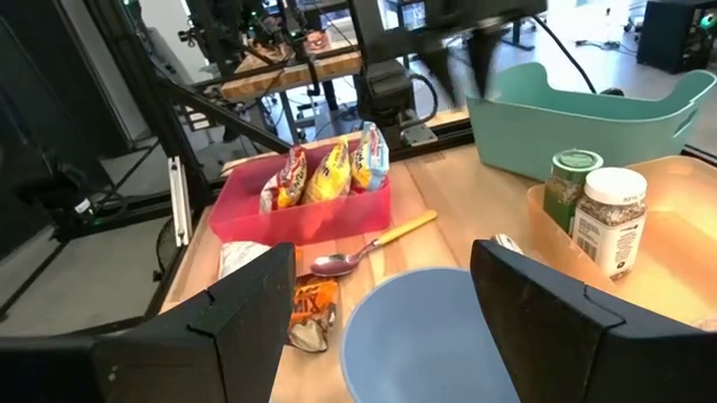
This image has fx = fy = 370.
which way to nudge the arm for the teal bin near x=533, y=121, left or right right
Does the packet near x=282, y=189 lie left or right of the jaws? left
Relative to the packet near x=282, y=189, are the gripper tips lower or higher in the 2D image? lower
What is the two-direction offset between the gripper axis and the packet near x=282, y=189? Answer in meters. left by 0.114, down by 0.111
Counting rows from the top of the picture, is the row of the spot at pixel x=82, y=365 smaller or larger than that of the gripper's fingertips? larger
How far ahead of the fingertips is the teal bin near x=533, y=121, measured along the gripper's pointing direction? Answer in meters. 0.386
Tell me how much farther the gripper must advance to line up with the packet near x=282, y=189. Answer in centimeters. 38.2
